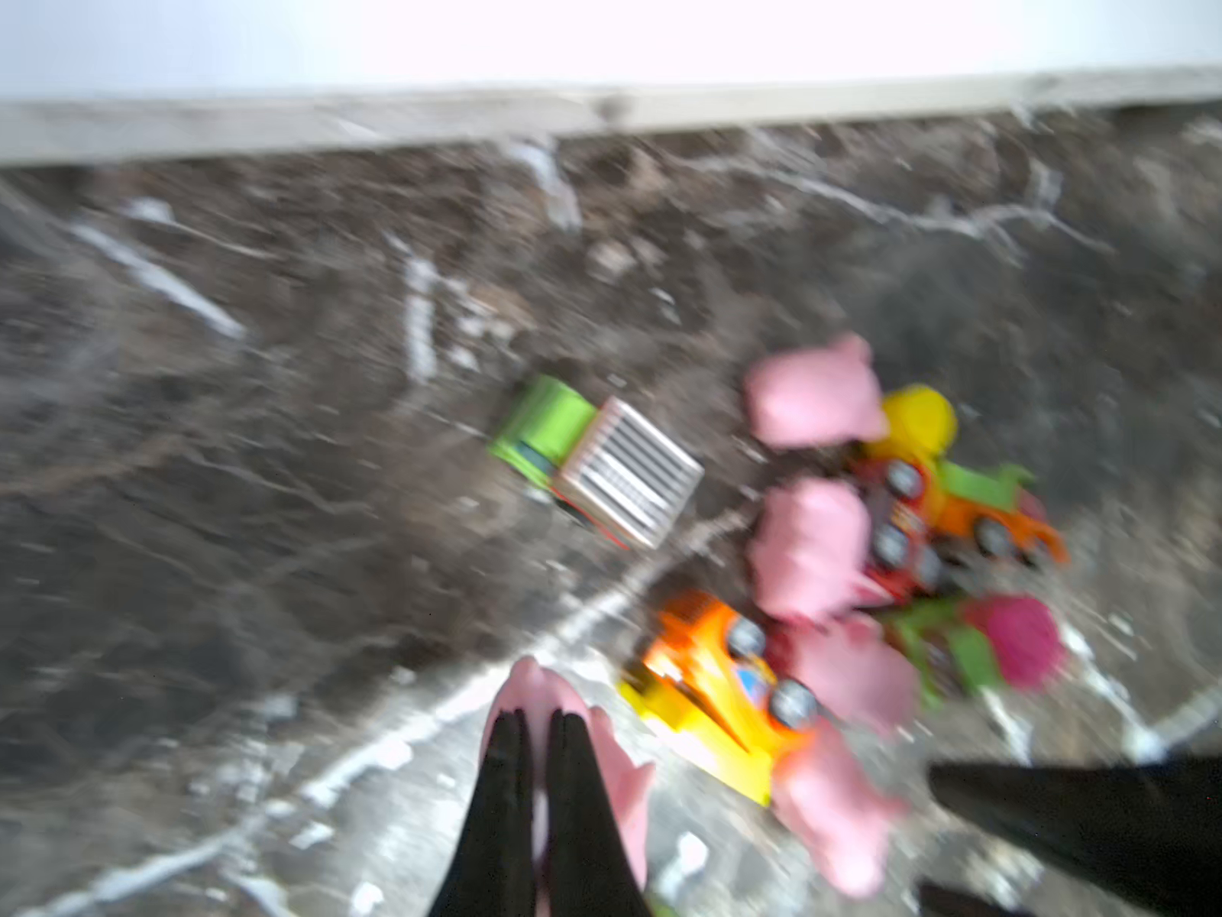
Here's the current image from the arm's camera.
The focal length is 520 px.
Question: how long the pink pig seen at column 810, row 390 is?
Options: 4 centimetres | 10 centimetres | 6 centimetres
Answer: 4 centimetres

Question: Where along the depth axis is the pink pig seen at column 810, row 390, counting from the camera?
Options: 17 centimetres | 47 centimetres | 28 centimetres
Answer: 17 centimetres

